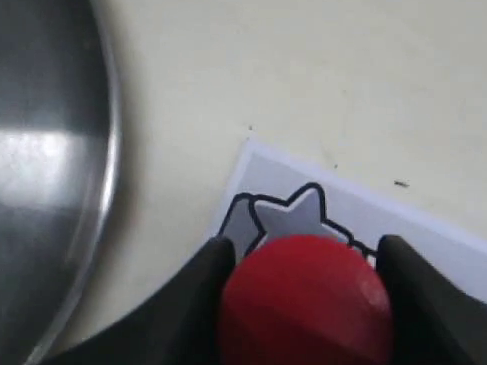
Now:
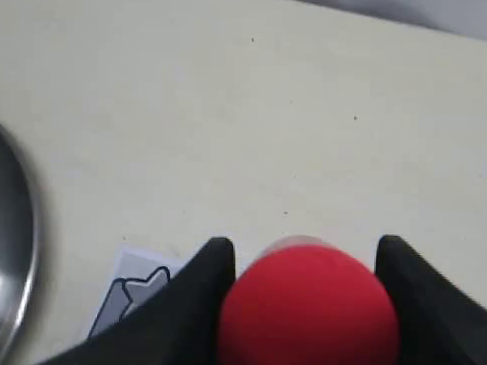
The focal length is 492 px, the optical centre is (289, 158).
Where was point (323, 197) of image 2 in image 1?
out of view
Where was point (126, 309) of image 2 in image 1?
[256, 242]
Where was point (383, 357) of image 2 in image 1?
on the gripper
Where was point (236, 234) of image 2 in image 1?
[432, 145]
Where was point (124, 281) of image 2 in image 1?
[252, 199]
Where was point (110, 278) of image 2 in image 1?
[231, 191]
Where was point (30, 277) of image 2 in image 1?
[111, 178]
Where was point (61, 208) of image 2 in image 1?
[154, 72]
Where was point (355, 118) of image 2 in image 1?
out of view
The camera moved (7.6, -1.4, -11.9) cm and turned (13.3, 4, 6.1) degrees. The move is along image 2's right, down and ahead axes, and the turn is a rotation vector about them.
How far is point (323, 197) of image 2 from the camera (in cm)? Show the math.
Same point in image 1: out of view, so can't triangulate
Estimated depth ≈ 31.7 cm
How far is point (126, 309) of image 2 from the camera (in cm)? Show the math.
Same point in image 1: (256, 242)
Lens distortion: small
Corrected for the turn = (256, 242) rotated by (-13.3, -4, -6.1) degrees = (234, 373)
Disparity in x = 234 − 126 = 108 px
Pixels from centre = 234 − 289 = -55 px
Depth = (focal length × move right − pixels from centre × move ahead) / disparity = (492 × 7.6 − (-55) × (-11.9)) / 108 = (3739.2 − 654.5) / 108 = 3084.7 / 108 = 28.6 cm
